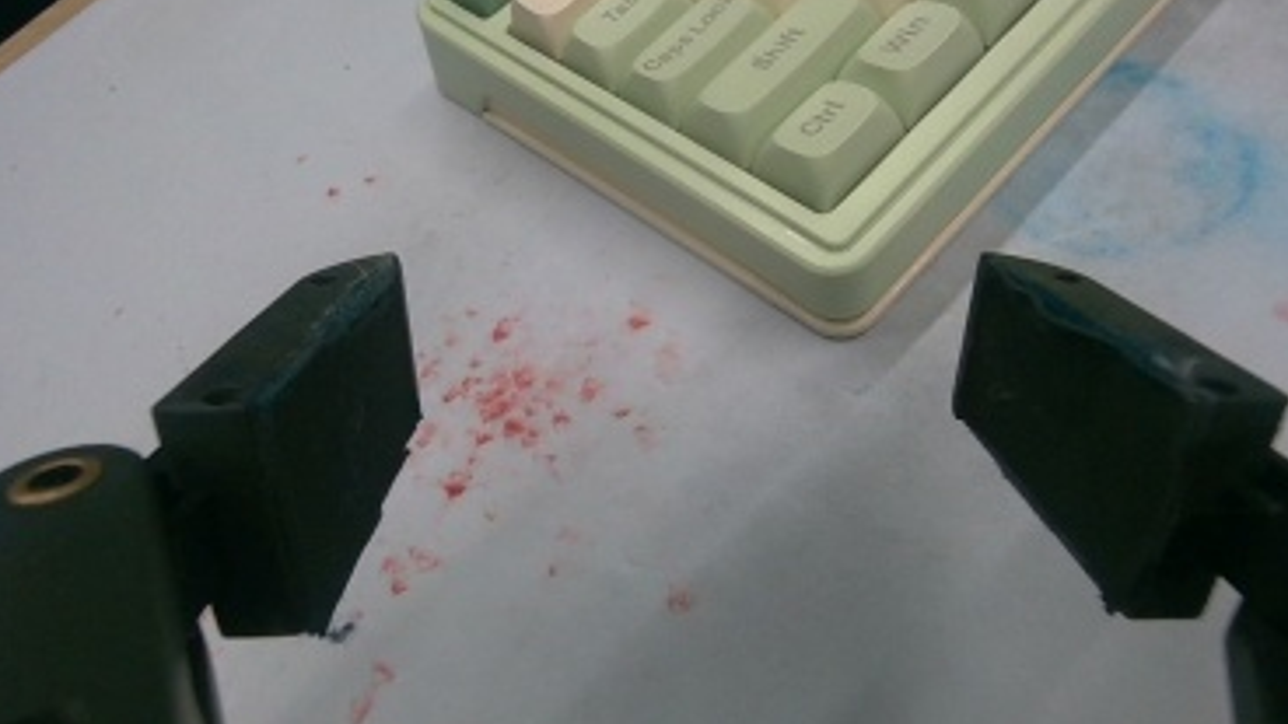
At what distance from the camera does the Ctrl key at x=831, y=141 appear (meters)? 0.130 m
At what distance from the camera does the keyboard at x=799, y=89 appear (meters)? 0.141 m
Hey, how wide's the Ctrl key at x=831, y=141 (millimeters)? 16 mm
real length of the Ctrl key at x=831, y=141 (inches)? 0.9 in
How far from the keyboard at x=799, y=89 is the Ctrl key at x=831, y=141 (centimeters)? 1.7 cm
